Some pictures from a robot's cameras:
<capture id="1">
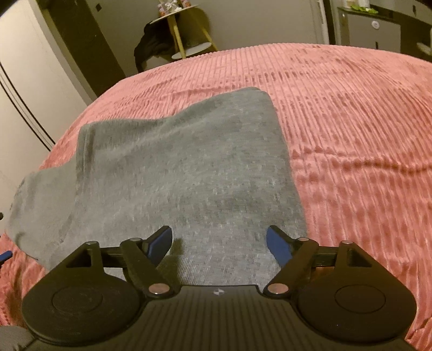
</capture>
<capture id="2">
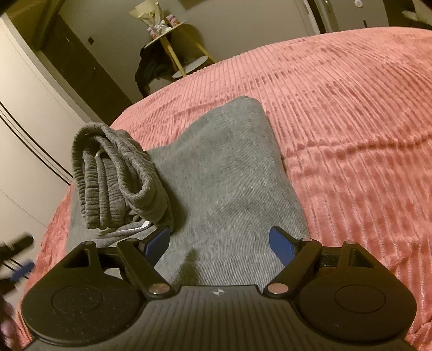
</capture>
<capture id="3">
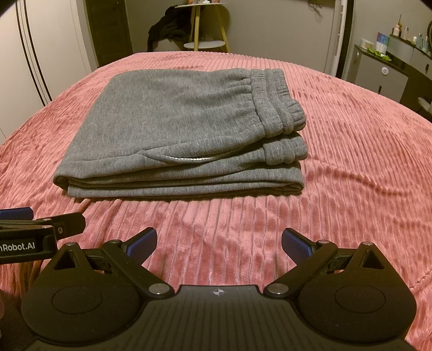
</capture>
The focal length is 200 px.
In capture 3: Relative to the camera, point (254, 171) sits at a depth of 20.4 cm.
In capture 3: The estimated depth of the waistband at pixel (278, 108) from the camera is 19.4 cm.
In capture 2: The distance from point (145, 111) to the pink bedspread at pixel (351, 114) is 55.9 cm.
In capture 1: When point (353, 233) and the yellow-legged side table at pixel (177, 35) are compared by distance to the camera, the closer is point (353, 233).
